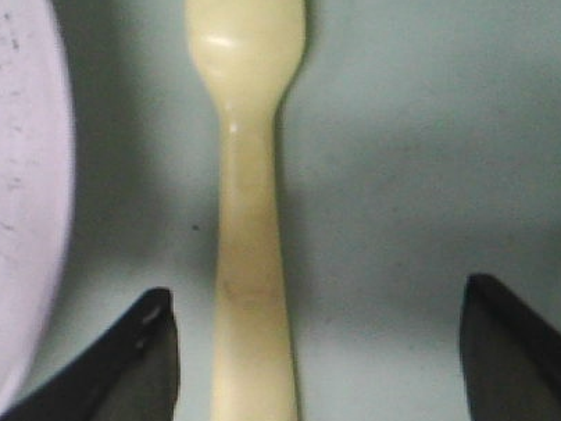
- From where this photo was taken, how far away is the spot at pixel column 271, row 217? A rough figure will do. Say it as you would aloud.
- sixteen centimetres
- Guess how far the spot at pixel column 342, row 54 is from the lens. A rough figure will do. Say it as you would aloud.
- sixteen centimetres
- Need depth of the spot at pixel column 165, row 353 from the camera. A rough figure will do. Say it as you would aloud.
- eleven centimetres
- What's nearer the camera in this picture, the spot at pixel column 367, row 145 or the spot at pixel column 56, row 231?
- the spot at pixel column 56, row 231
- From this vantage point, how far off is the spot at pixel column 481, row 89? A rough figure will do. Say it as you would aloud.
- sixteen centimetres
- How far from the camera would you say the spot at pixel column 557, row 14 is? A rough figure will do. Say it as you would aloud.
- fifteen centimetres
